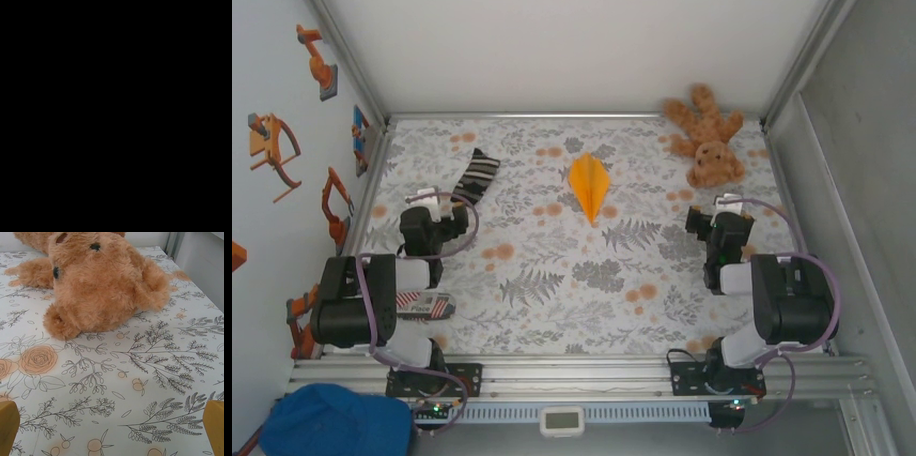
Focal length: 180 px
In terms of distance to the camera, between pixel (215, 372) and pixel (24, 416) the larger belongs to pixel (215, 372).
Between the brown teddy bear near (101, 278) and pixel (9, 431), the more distant from the lens is the brown teddy bear near (101, 278).
The distance between the lens and pixel (94, 433) is 15.1 cm.
